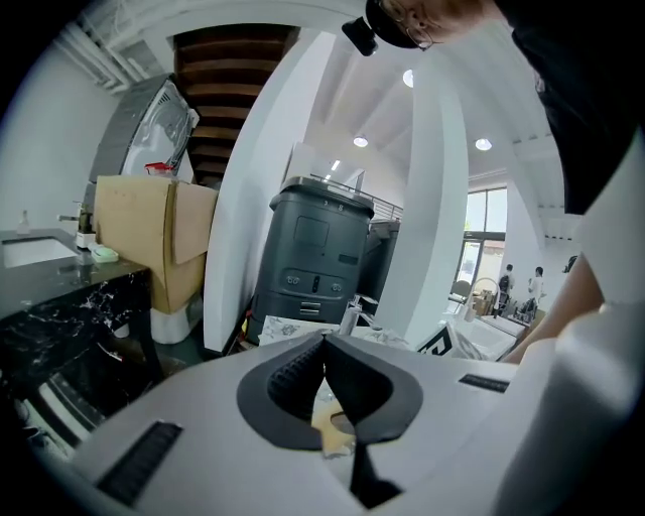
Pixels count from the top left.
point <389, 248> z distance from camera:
98.3 cm
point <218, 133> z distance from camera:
132.9 cm
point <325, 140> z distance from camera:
424.5 cm
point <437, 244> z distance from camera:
50.7 cm
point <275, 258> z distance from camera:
71.5 cm
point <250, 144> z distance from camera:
52.1 cm
